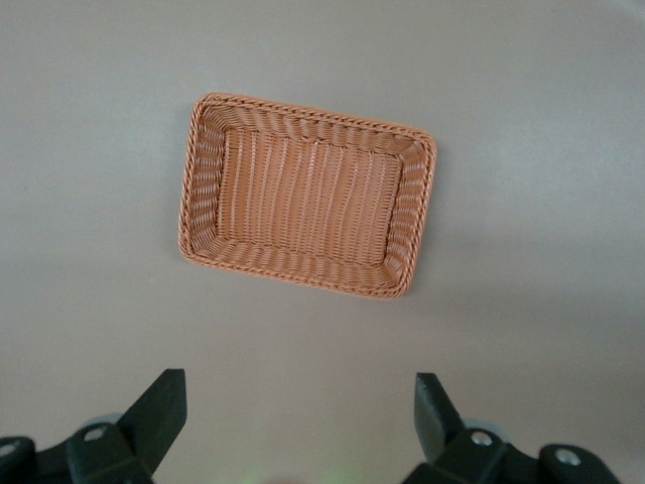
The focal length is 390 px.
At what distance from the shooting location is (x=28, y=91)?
1.955 feet

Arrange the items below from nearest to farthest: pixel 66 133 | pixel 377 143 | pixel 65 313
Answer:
pixel 377 143
pixel 66 133
pixel 65 313

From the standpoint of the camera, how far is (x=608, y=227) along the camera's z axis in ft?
1.973

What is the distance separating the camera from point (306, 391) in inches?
25.80

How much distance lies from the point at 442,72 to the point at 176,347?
1.986ft

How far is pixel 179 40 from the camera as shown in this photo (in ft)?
1.900

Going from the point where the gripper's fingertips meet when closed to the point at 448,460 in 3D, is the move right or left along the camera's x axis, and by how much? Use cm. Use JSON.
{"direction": "right", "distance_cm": 4.1}

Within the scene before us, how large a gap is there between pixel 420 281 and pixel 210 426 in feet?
1.429

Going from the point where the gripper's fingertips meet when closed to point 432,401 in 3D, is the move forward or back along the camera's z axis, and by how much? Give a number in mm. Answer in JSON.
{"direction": "back", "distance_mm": 39}

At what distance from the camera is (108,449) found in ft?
0.330

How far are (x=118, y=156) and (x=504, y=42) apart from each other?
0.608 m

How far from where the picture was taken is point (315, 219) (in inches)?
24.01

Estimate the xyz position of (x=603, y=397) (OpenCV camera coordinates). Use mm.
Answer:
(460, 251, 642)

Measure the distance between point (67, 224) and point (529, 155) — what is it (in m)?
0.735

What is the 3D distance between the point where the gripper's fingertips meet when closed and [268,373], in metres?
0.518

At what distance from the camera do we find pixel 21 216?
0.625 meters

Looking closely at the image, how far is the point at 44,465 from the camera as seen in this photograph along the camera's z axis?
0.331 ft

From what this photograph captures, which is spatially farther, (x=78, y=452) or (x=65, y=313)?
(x=65, y=313)

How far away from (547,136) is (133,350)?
0.745m

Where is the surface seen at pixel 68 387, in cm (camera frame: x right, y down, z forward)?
(-44.5, 24.4, 66.8)

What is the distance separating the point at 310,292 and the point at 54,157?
457mm

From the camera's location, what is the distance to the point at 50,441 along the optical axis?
684 mm

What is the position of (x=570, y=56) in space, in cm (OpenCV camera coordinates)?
(35.9, -27.7, 56.6)

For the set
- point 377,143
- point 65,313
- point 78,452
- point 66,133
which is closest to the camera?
point 78,452

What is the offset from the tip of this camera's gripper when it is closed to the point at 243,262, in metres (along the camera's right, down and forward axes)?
(-0.111, -0.038, 0.414)

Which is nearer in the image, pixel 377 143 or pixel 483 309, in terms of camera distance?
pixel 377 143

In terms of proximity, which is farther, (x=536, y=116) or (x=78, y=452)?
(x=536, y=116)
